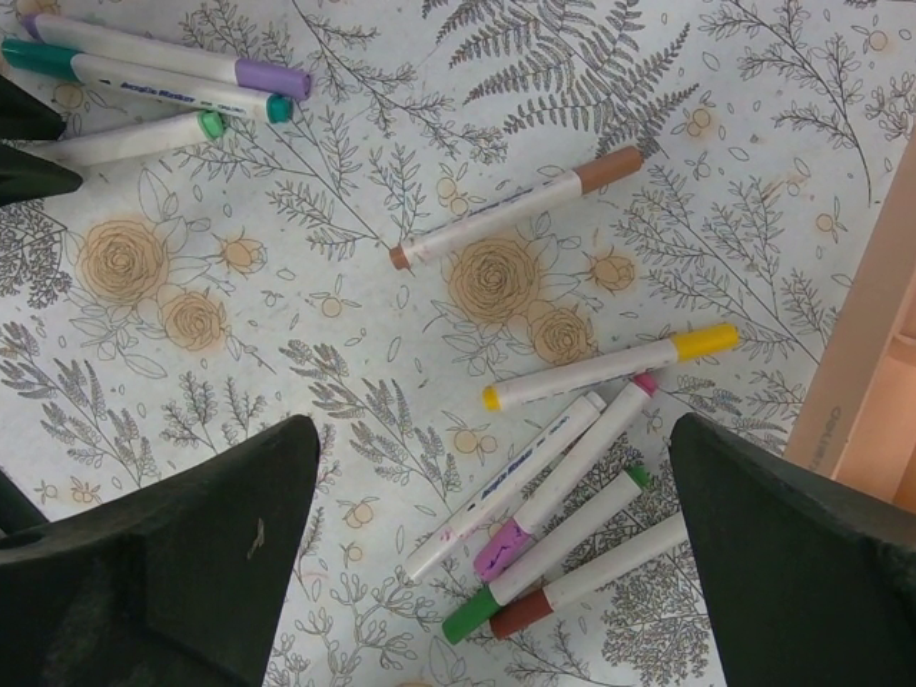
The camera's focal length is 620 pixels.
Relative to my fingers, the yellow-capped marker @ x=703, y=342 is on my right.
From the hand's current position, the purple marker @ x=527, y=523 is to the right.
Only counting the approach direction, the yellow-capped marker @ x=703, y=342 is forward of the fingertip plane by 10.7 cm.
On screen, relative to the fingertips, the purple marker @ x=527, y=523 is lower.
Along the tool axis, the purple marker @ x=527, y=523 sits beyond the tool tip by 4.2 cm.
